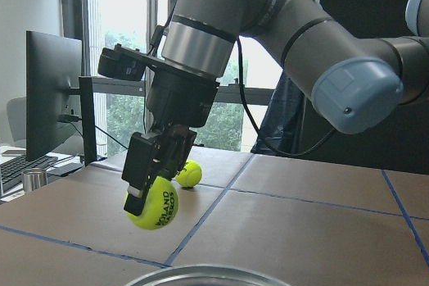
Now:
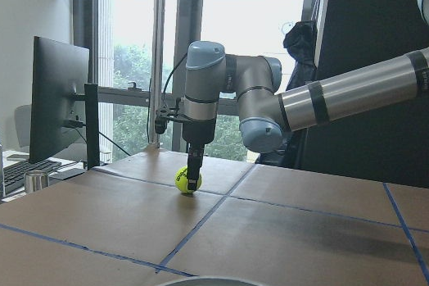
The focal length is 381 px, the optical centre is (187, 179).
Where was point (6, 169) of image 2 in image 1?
[2, 166]
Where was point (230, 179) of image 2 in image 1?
[229, 170]
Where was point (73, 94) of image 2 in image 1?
[67, 88]
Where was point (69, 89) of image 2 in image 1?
[63, 83]
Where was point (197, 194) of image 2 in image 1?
[198, 188]
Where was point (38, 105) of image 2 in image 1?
[32, 100]
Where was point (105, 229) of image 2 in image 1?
[107, 227]
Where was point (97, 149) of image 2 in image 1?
[94, 144]
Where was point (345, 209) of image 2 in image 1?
[345, 199]
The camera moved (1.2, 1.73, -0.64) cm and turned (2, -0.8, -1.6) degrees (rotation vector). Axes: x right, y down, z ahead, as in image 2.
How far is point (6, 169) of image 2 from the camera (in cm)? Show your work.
In image 1: (2, 166)
Lens distortion: small
With the camera's turn undone = (2, 166) rotated by (-2, 0.8, 1.6) degrees = (9, 174)
Shift in y = 174 − 169 = 5 px, too small to triangulate
Estimated depth ≈ 130.4 cm
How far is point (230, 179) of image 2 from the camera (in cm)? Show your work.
In image 1: (229, 170)
Lens distortion: small
With the camera's turn undone = (229, 170) rotated by (-2, 0.8, 1.6) degrees = (234, 185)
Shift in y = 185 − 179 = 6 px, too small to triangulate
Estimated depth ≈ 110.8 cm
